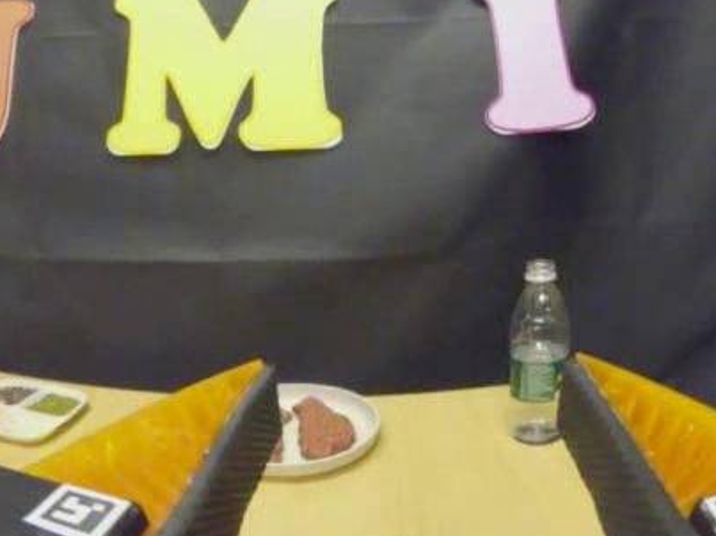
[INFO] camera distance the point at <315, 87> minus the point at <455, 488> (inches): 11
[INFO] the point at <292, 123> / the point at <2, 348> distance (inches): 25
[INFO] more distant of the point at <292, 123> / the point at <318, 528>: point at <292, 123>
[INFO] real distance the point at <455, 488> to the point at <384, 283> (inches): 15
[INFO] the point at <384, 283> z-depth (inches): 32
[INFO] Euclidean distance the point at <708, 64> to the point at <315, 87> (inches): 25
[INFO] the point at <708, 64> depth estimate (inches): 30
